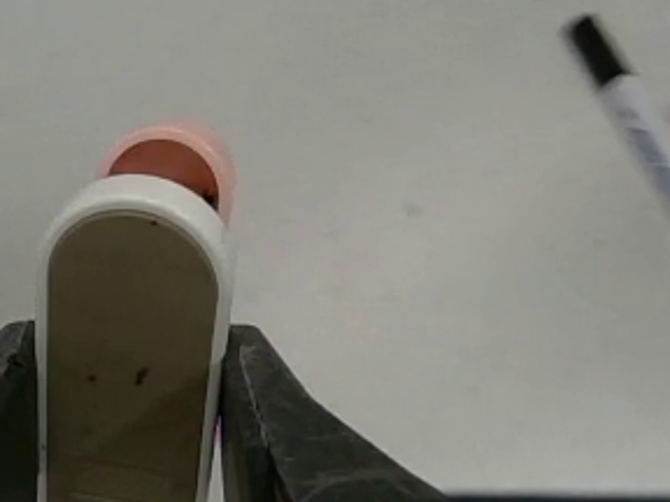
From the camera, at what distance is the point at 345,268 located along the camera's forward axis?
1.192 feet

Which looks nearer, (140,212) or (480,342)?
(140,212)

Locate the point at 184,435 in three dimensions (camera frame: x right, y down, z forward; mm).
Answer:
(-23, 28, 136)

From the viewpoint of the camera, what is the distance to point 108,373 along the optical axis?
0.130 m

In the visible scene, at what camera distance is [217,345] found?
128 mm

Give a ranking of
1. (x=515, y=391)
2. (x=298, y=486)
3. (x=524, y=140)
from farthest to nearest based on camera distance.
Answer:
(x=524, y=140)
(x=515, y=391)
(x=298, y=486)

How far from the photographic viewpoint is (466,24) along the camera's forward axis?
0.390 meters

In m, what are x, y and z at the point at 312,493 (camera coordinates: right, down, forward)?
(-0.002, 0.021, 0.081)

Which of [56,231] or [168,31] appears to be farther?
[168,31]

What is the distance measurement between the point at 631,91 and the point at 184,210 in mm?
297

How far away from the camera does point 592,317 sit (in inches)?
14.33

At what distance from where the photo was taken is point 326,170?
1.222 feet

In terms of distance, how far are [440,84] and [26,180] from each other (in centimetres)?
17.4

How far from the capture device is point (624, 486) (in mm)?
350

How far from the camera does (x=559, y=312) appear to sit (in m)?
0.364

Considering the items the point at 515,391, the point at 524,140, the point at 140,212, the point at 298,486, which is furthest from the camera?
the point at 524,140

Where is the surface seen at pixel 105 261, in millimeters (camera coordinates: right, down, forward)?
(-31, 1, 121)

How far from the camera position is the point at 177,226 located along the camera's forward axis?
118 millimetres

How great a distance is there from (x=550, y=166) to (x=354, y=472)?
1.001 feet

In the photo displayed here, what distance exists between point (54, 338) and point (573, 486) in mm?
264

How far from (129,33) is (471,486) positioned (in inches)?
8.97

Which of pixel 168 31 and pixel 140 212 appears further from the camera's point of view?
pixel 168 31

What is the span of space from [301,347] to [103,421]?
0.729 ft
